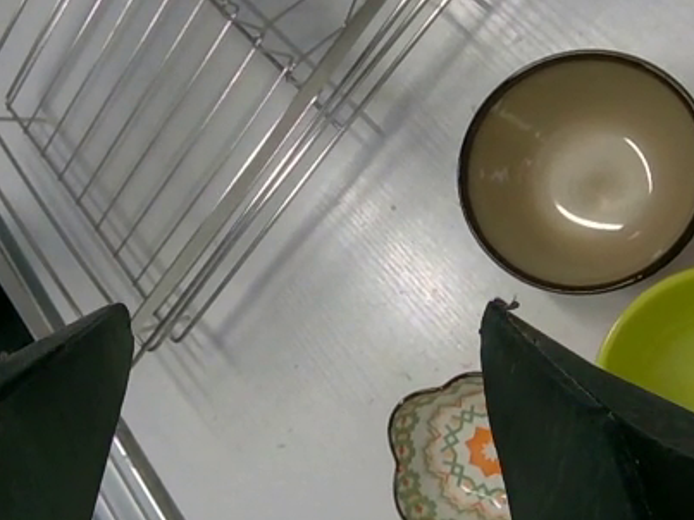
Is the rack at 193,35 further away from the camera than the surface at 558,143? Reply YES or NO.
YES.
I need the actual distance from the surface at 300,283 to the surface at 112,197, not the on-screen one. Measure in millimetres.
Close to 191 mm.
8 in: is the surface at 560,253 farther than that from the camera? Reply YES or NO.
YES.
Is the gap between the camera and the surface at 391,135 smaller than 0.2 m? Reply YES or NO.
NO.
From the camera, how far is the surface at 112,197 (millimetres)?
About 539 mm from the camera.
